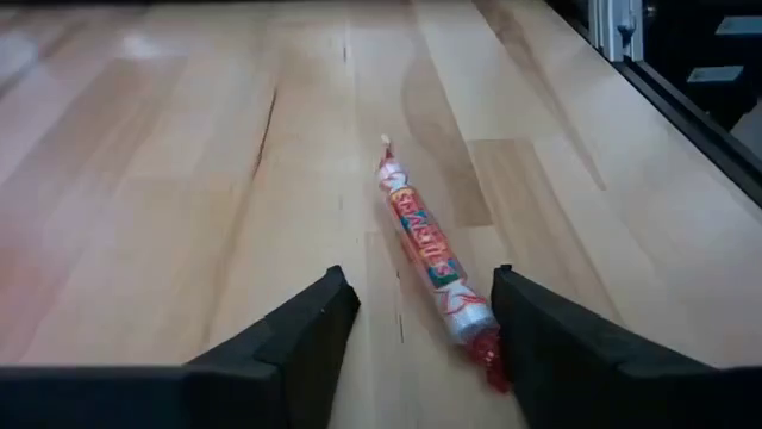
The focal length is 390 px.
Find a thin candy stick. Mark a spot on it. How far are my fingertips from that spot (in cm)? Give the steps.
Where the fingertips would meet: pixel (420, 285), depth ≈ 11.0 cm
Thin candy stick: pixel (432, 259), depth ≈ 10.6 cm
Ahead = object depth − fingertip depth = 10.6 − 11.0 = -0.4 cm
Right of the fingertips ≈ 0.3 cm
Down from the fingertips ≈ -0.8 cm
Distance = √(ahead² + right² + down²) = √((-0.4)² + 0.3² + (-0.8)²) = 0.9 cm
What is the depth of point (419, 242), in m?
0.110
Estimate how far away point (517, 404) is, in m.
0.093
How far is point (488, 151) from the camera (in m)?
0.161
